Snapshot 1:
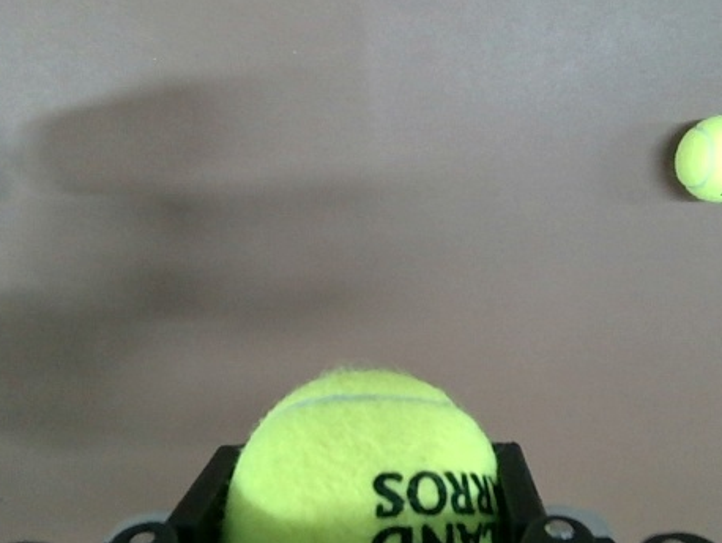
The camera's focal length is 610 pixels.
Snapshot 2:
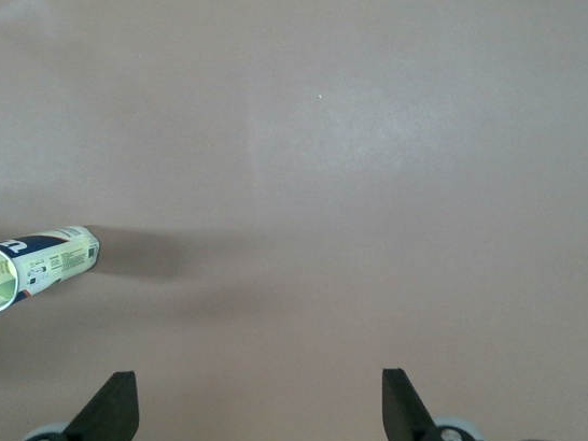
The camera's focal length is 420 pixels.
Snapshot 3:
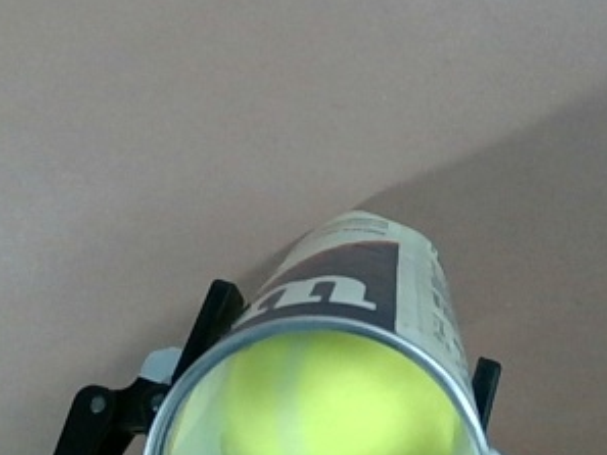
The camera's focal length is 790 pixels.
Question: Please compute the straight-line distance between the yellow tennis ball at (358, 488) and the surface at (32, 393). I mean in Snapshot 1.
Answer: 0.610 m

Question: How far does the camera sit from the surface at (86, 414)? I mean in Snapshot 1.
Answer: 0.627 m

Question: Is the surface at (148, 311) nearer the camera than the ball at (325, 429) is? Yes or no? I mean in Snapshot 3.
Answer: No

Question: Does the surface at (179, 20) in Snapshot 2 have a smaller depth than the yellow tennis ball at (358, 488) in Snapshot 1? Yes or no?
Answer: No

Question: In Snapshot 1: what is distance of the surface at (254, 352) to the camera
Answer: 0.586 m

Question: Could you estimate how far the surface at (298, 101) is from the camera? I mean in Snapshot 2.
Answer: 0.620 m

